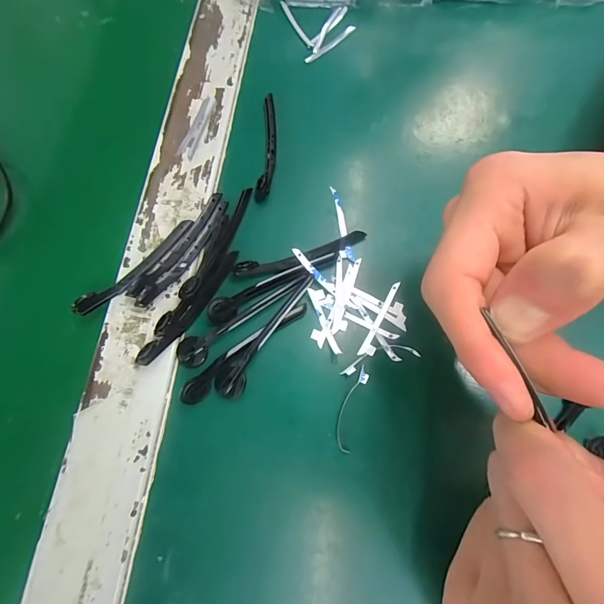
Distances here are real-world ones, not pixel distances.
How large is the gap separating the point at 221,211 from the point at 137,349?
3.37 inches

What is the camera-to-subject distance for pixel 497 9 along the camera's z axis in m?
0.267

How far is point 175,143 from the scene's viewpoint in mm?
223

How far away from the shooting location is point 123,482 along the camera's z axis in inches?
6.53

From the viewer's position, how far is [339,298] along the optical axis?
19.1 centimetres

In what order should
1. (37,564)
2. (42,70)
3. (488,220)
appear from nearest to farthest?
(488,220)
(37,564)
(42,70)

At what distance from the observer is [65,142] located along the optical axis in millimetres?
969

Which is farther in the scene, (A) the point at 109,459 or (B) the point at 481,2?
(B) the point at 481,2

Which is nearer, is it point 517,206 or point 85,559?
point 517,206

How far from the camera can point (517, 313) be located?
0.114m

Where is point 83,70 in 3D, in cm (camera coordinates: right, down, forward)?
(-53.5, -56.7, 91.5)

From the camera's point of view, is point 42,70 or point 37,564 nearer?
point 37,564

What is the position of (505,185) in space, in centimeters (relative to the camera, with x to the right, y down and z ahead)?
(6.8, -3.9, 12.6)

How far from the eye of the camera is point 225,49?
0.805 feet

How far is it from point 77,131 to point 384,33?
976mm

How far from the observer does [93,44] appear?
3.005 feet

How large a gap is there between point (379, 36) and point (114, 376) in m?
0.301

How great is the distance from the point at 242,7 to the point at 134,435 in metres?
0.281

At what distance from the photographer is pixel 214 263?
197 millimetres

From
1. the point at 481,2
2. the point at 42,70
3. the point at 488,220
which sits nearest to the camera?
the point at 488,220

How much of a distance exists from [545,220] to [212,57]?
8.94 inches

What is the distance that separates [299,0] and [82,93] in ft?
3.041

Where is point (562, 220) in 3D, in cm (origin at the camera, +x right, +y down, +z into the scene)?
(8.8, -2.7, 12.6)
